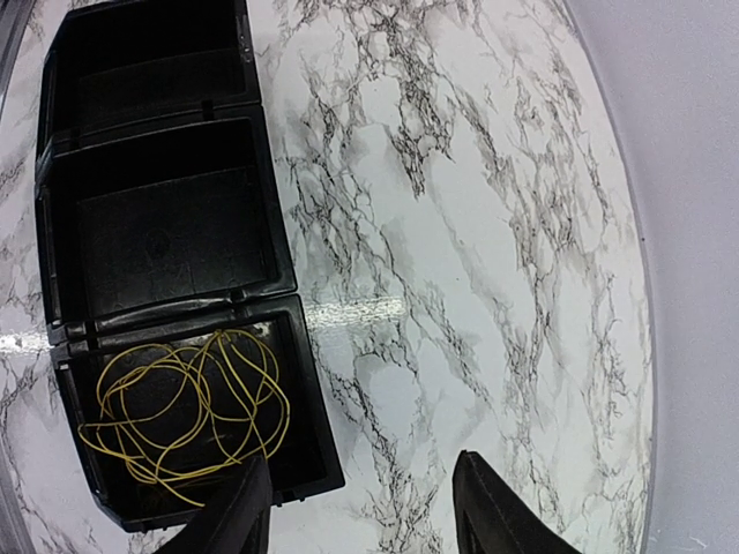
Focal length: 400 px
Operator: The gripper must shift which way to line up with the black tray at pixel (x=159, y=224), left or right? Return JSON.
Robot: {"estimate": "left"}
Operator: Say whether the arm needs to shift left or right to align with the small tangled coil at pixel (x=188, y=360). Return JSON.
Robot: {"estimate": "left"}
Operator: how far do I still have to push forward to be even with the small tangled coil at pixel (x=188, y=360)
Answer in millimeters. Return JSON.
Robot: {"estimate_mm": 151}
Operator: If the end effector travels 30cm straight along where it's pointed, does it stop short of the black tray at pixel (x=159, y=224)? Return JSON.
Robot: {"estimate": false}
